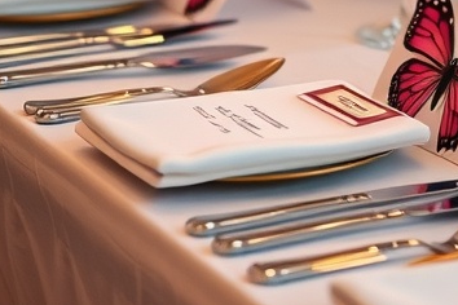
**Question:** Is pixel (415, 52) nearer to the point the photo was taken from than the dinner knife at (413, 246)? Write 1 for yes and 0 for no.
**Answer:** 0

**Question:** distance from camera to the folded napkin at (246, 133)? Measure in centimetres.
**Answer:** That's 130.9 centimetres.

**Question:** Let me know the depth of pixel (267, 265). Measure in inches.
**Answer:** Approximately 47.0 inches.

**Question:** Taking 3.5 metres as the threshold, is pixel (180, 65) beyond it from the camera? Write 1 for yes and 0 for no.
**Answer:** 0

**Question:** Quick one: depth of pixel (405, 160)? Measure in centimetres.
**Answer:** About 133.7 centimetres.

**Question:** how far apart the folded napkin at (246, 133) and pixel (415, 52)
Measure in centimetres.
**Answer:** Estimated: 13.4 centimetres.

